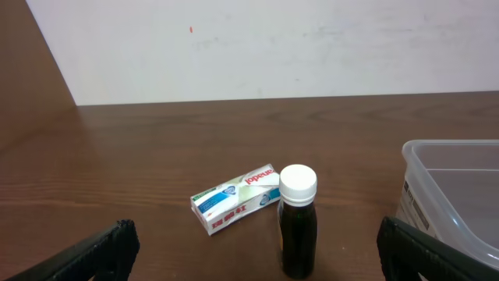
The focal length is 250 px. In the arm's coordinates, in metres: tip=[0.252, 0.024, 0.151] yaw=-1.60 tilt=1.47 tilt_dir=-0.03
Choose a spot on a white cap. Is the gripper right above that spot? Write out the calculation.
White cap: pixel (298, 183)
Going straight down, the gripper lands: below the image
Gap right in the image ≈ 0.034 m
Gap up in the image ≈ 0.084 m
Image right, in the arm's axes = (cos(yaw), sin(yaw)) = (cos(-1.60), sin(-1.60)) = (-0.029, -1.000)
Image up, in the arm's axes = (-sin(yaw), cos(yaw)) = (1.000, -0.029)
Move = gap right × image right + gap up × image up = 0.034 × (-0.029, -1.000) + 0.084 × (1.000, -0.029) = (0.083, -0.036) m
Target = tip + move = (0.252, 0.024) + (0.083, -0.036) = (0.335, -0.012) m
Distance to move = √(0.083² + (-0.036)²) = 0.090 m
Lined up (within 0.02 m)? 0.090 ≥ 0.02, so no
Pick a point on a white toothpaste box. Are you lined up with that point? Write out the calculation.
White toothpaste box: pixel (236, 200)
Going straight down, the gripper lands: below the image
Gap right in the image ≈ -0.023 m
Gap up in the image ≈ 0.150 m
Image right, in the arm's axes = (cos(yaw), sin(yaw)) = (cos(-1.60), sin(-1.60)) = (-0.029, -1.000)
Image up, in the arm's axes = (-sin(yaw), cos(yaw)) = (1.000, -0.029)
Move = gap right × image right + gap up × image up = -0.023 × (-0.029, -1.000) + 0.150 × (1.000, -0.029) = (0.151, 0.019) m
Target = tip + move = (0.252, 0.024) + (0.151, 0.019) = (0.403, 0.043) m
Distance to move = √(0.151² + 0.019²) = 0.152 m
Lined up (within 0.02 m)? 0.152 ≥ 0.02, so no
